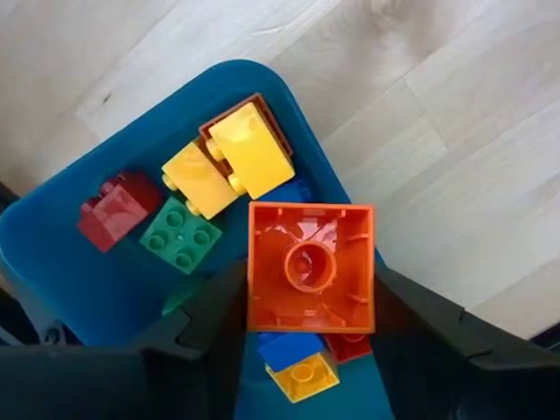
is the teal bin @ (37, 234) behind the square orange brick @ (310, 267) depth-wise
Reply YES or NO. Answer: YES
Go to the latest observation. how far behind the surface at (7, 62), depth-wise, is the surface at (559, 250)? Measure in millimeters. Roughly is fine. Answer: 50 millimetres
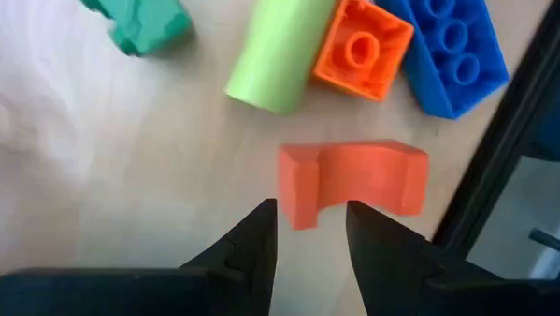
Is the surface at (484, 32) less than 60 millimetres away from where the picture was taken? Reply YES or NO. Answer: NO
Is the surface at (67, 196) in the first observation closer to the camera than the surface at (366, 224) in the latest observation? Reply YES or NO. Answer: NO
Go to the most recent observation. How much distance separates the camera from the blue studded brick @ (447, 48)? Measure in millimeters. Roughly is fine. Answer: 125 millimetres
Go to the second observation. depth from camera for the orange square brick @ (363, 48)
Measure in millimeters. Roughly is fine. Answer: 120 millimetres
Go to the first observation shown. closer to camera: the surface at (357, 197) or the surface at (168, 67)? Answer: The surface at (168, 67)
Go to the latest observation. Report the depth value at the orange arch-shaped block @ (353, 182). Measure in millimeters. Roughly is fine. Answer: 137 millimetres
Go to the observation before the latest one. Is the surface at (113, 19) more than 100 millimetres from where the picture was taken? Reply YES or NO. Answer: YES
